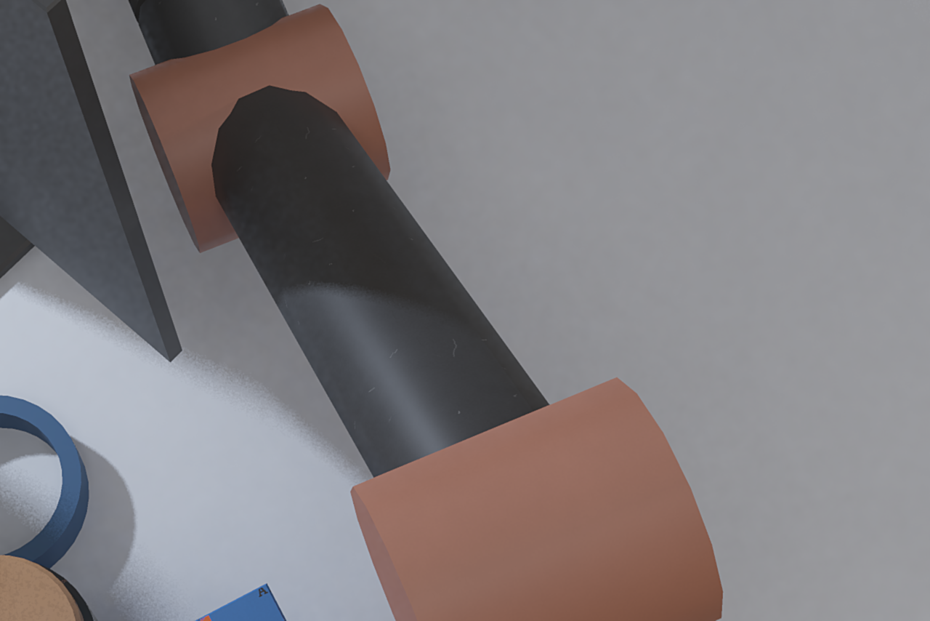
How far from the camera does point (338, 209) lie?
0.774 metres

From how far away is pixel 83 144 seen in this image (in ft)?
2.448

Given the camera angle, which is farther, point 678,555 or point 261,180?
point 261,180

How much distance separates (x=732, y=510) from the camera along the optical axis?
3.398ft

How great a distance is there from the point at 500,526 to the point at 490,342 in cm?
11.0

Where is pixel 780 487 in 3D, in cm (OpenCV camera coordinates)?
(16.1, 9.0, 104.1)

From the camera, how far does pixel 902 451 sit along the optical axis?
1048mm

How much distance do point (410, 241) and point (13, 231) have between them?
0.394 m

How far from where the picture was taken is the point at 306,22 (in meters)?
0.886

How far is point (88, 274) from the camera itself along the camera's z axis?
92.2 centimetres

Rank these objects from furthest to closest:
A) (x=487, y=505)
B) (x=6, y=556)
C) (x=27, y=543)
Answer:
(x=27, y=543), (x=6, y=556), (x=487, y=505)

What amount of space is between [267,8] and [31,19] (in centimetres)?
23.9

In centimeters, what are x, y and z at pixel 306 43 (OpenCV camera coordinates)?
(-6.8, -11.4, 87.6)

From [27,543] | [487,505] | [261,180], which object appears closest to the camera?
[487,505]

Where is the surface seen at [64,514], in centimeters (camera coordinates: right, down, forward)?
(-19.8, 10.1, 100.8)

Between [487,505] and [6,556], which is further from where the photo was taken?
[6,556]

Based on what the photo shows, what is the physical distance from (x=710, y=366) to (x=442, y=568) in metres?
0.489

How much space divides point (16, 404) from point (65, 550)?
0.078 meters

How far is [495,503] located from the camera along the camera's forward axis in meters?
0.606

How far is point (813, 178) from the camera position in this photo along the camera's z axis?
1108 millimetres

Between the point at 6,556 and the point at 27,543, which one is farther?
the point at 27,543

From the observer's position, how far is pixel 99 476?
1.040 metres
